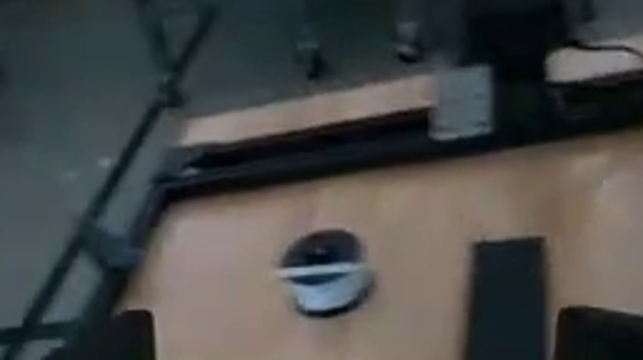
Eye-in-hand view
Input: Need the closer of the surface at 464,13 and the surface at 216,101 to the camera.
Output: The surface at 464,13 is the nearer one.
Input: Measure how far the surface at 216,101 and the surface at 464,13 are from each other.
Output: It comes to 93.8 inches.
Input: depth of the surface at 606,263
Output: Roughly 22.9 inches.
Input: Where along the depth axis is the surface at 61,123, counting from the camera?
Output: Looks like 130.0 inches.
